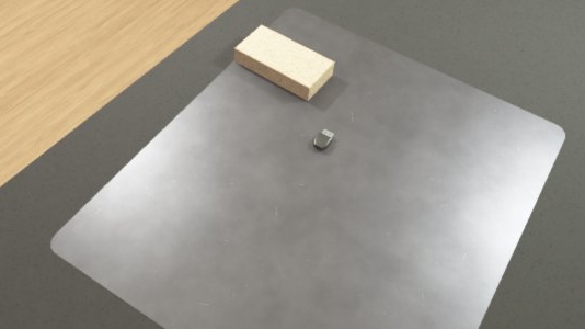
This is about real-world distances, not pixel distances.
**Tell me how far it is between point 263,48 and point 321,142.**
16.6 cm

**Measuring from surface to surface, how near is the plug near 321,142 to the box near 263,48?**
5.6 cm

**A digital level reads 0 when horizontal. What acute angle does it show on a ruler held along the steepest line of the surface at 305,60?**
0°

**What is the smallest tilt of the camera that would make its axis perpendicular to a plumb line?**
52°

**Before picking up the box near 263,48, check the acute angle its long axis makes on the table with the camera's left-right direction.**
34°

